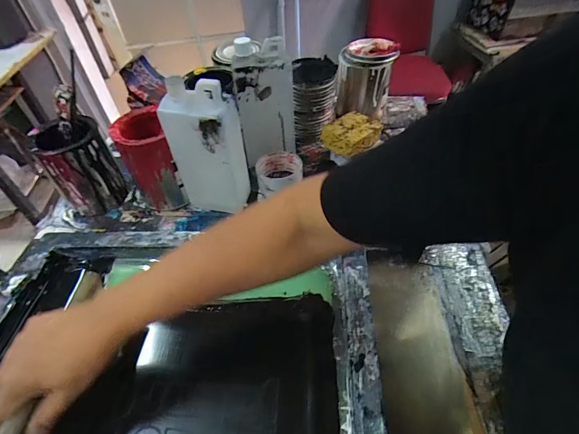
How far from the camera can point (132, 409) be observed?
0.376m

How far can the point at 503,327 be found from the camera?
0.438 metres

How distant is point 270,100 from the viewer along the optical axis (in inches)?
21.98

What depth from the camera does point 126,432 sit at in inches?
14.23

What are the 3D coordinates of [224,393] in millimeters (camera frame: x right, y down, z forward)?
(-75, 202, 380)

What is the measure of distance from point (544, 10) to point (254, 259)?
2221 mm

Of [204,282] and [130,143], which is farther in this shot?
[130,143]

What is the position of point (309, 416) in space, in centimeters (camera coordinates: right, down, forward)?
(2.1, 21.5, 36.2)

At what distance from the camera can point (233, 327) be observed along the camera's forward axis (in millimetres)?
429

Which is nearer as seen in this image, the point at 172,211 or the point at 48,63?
the point at 172,211

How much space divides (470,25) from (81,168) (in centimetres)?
211.8

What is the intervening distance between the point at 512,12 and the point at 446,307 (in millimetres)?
1828

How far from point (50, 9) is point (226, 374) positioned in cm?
199.2

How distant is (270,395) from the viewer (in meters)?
0.376

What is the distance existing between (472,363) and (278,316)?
0.246 metres

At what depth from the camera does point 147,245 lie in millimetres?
499

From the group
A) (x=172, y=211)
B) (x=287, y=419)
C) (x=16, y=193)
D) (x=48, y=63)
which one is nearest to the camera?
(x=287, y=419)

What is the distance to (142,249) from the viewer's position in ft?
1.648

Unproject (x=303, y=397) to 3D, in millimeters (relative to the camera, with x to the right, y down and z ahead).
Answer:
(15, 201, 374)

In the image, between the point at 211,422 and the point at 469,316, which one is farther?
the point at 469,316

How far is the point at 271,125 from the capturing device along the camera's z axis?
0.582m

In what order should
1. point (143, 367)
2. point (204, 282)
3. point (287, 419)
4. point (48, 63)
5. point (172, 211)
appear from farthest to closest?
point (48, 63)
point (172, 211)
point (143, 367)
point (287, 419)
point (204, 282)

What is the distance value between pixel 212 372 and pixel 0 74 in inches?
71.49
